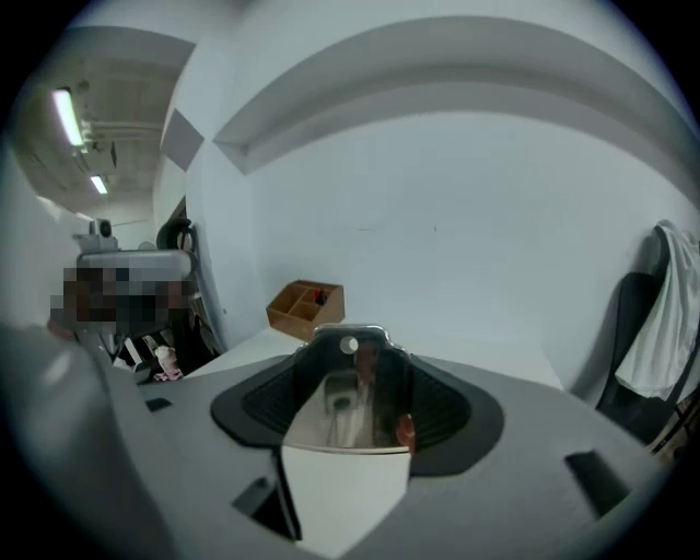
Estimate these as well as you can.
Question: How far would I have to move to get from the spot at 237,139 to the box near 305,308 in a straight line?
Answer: 772 mm

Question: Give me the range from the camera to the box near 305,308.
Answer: 467 mm

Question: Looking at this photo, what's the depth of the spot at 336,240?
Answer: 491 mm

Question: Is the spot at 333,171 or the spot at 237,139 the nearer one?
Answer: The spot at 333,171

